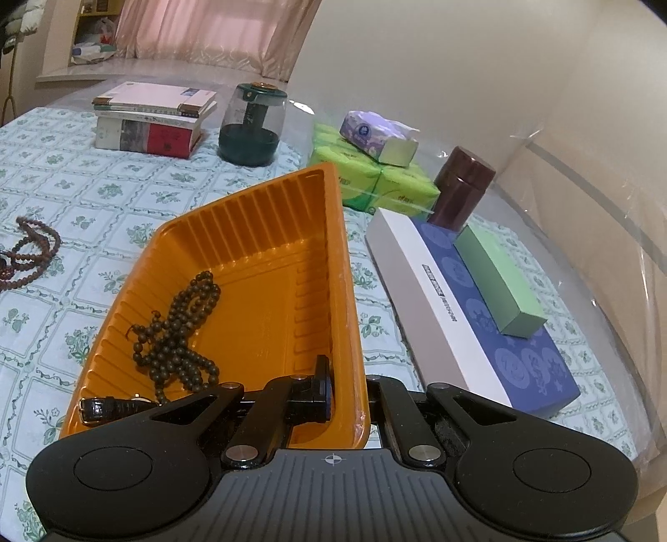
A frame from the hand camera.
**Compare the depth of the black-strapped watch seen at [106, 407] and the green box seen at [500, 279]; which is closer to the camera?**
the black-strapped watch

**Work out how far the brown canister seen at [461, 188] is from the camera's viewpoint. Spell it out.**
fifty-nine centimetres

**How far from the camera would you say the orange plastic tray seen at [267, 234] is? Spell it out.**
thirty centimetres

